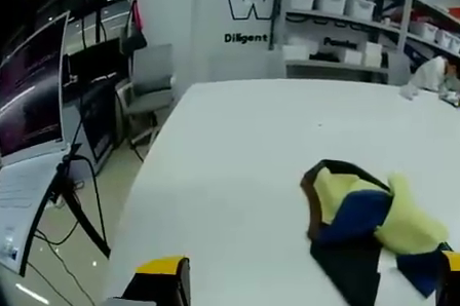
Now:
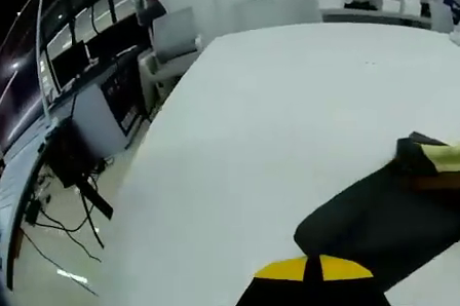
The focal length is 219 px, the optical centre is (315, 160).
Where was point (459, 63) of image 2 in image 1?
[401, 118]
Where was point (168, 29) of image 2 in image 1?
[147, 63]
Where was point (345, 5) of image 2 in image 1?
[310, 56]
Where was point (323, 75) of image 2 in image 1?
[280, 135]
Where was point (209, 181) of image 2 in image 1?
[197, 212]
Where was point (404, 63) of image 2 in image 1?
[348, 123]
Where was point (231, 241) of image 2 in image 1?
[214, 251]
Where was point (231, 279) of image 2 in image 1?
[215, 274]
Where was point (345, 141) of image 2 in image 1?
[291, 189]
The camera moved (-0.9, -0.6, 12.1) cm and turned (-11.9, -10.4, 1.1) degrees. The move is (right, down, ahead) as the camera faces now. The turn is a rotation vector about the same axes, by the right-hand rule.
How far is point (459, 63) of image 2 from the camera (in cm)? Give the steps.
Match in image 1: (401, 118)
Lens distortion: too large to triangulate
Depth by eye ≈ 55.3 cm
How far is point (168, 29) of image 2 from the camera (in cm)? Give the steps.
Match in image 1: (147, 63)
Lens distortion: too large to triangulate
Depth by eye ≈ 140.8 cm
